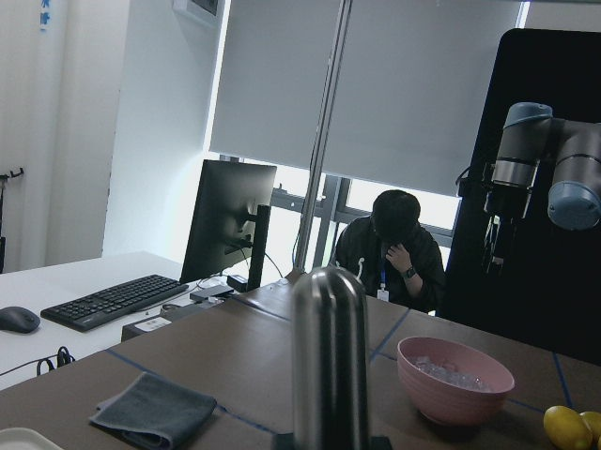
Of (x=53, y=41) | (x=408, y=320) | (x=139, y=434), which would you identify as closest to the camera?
(x=139, y=434)

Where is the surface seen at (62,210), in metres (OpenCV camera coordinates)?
(-1.302, -0.093, 2.382)

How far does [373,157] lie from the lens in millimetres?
2462

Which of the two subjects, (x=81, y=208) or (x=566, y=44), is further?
(x=81, y=208)

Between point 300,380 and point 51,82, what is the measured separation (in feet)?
8.45

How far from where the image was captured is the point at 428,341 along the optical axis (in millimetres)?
856

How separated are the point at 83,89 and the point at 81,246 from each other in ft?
2.70

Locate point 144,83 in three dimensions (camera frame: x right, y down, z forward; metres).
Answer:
(-0.818, -0.751, 2.278)

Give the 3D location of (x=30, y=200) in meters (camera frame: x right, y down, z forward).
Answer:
(-1.454, -0.147, 2.343)

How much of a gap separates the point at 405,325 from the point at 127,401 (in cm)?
76.3

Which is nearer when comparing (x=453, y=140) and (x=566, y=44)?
(x=566, y=44)

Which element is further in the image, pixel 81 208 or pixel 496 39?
pixel 81 208

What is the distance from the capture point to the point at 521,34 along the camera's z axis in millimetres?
2041

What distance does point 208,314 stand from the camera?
1023mm

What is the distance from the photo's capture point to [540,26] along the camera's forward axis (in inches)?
83.52

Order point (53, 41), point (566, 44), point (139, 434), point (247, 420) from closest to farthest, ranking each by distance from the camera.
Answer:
point (139, 434) → point (247, 420) → point (566, 44) → point (53, 41)

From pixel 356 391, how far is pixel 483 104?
7.856 ft

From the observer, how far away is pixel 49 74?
86.63 inches

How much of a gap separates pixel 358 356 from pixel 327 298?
0.057 ft

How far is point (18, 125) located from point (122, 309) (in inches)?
69.10

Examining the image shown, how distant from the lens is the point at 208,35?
262.7cm

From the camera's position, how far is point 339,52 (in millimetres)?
1353

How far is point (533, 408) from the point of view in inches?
33.44
